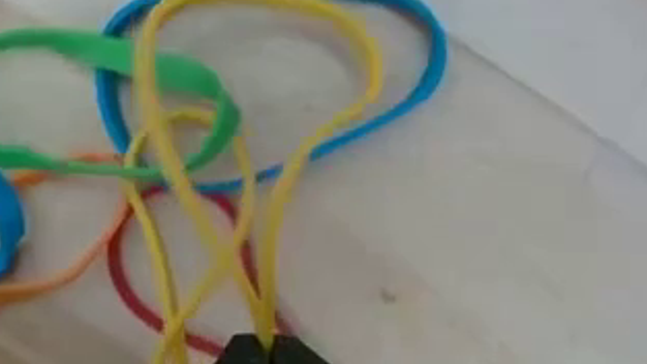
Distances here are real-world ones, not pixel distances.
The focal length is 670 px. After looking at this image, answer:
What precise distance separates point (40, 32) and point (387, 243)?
0.284ft

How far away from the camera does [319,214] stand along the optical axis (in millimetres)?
145

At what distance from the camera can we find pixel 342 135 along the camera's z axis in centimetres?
14.4

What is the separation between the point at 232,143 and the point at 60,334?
0.198 ft

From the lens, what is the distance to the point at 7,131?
0.142 m

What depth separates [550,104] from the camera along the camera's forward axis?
0.144 m

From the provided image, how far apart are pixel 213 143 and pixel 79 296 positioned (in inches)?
1.87

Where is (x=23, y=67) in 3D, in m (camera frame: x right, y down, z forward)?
(-0.065, -0.026, 0.141)

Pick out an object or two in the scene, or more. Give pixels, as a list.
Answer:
- yellow rubber band (232,141)

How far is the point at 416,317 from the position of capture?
14.8cm

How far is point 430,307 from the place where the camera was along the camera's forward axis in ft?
0.485

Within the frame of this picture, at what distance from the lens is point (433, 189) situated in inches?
5.72

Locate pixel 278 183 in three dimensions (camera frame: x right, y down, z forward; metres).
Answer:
(-0.010, 0.000, 0.143)

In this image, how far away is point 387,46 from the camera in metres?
0.142
